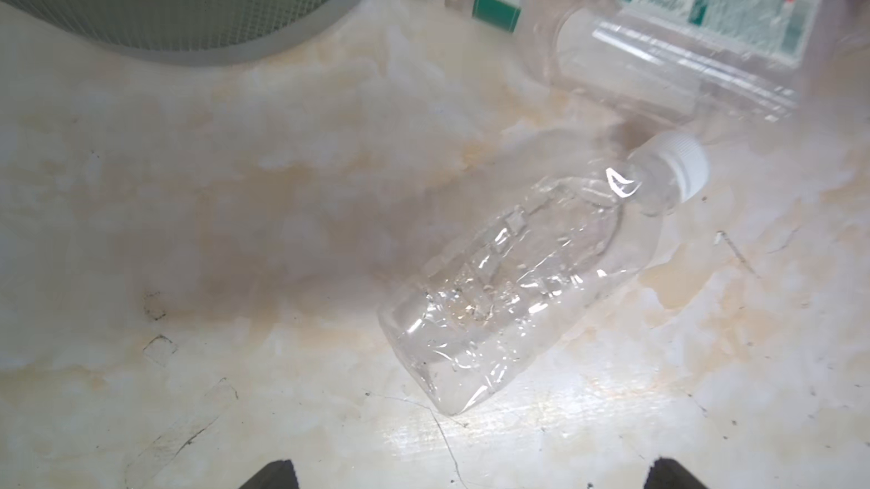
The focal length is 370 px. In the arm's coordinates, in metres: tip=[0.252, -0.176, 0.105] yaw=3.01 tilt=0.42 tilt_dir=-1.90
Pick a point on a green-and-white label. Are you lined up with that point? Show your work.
Green-and-white label: at (497, 3)
Going straight down, the gripper lands at: (447, 367)
Offset right in the picture: about 0.018 m
Offset up in the picture: about 0.146 m
Picture right, in the arm's axes = (cos(yaw), sin(yaw)) = (cos(3.01), sin(3.01)) = (-0.991, 0.131)
Picture up, in the arm's axes = (-sin(yaw), cos(yaw)) = (-0.131, -0.991)
Move = offset right * picture right + offset up * picture up = 0.018 * (-0.991, 0.131) + 0.146 * (-0.131, -0.991) = (-0.037, -0.142) m
New position = tip + move = (0.252, -0.176) + (-0.037, -0.142) = (0.215, -0.318) m
Distance to move = sqrt((-0.037)^2 + (-0.142)^2) = 0.147 m
Lined up (within 0.02 m)? 0.147 >= 0.02, so no
